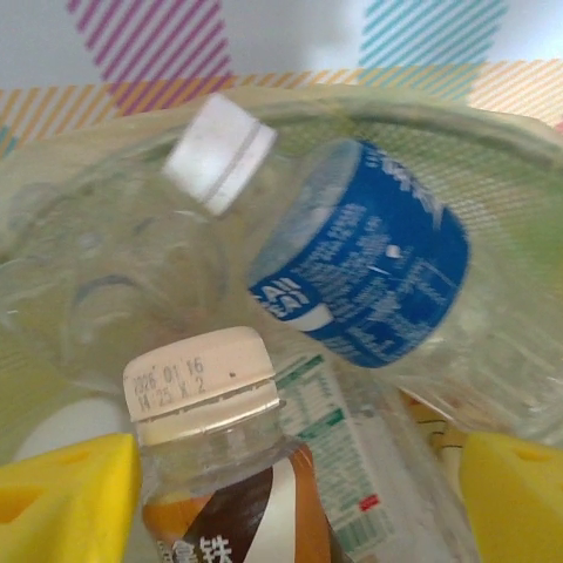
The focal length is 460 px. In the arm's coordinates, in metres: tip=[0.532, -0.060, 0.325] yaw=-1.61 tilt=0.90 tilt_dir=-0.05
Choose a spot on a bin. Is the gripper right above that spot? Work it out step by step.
Bin: at (490, 117)
Going straight down, the gripper lands at: (299, 460)
Error right in the picture: about 0.065 m
Error up in the picture: about 0.108 m
Picture right, in the arm's axes = (cos(yaw), sin(yaw)) = (cos(-1.61), sin(-1.61)) = (-0.039, -0.999)
Picture up, in the arm's axes = (-sin(yaw), cos(yaw)) = (0.999, -0.039)
Move = error right * picture right + error up * picture up = 0.065 * (-0.039, -0.999) + 0.108 * (0.999, -0.039) = (0.105, -0.069) m
New position = tip + move = (0.532, -0.060) + (0.105, -0.069) = (0.637, -0.129) m
Distance to move = sqrt(0.105^2 + (-0.069)^2) = 0.126 m
Lined up (within 0.02 m)? 0.126 >= 0.02, so no
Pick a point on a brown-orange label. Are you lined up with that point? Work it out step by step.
Brown-orange label: at (244, 520)
Going straight down, the gripper lands at: (299, 460)
Error right in the picture: about -0.012 m
Error up in the picture: about -0.011 m
Picture right, in the arm's axes = (cos(yaw), sin(yaw)) = (cos(-1.61), sin(-1.61)) = (-0.039, -0.999)
Picture up, in the arm's axes = (-sin(yaw), cos(yaw)) = (0.999, -0.039)
Move = error right * picture right + error up * picture up = -0.012 * (-0.039, -0.999) + (-0.011) * (0.999, -0.039) = (-0.011, 0.012) m
New position = tip + move = (0.532, -0.060) + (-0.011, 0.012) = (0.521, -0.048) m
Distance to move = sqrt((-0.011)^2 + 0.012^2) = 0.016 m
Lined up (within 0.02 m)? 0.016 < 0.02, so yes
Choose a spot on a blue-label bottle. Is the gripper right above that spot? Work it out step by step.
Blue-label bottle: at (367, 258)
Going straight down, the gripper lands at: (299, 460)
Error right in the picture: about 0.019 m
Error up in the picture: about 0.053 m
Picture right, in the arm's axes = (cos(yaw), sin(yaw)) = (cos(-1.61), sin(-1.61)) = (-0.039, -0.999)
Picture up, in the arm's axes = (-sin(yaw), cos(yaw)) = (0.999, -0.039)
Move = error right * picture right + error up * picture up = 0.019 * (-0.039, -0.999) + 0.053 * (0.999, -0.039) = (0.052, -0.021) m
New position = tip + move = (0.532, -0.060) + (0.052, -0.021) = (0.584, -0.081) m
Distance to move = sqrt(0.052^2 + (-0.021)^2) = 0.056 m
Lined up (within 0.02 m)? 0.056 >= 0.02, so no
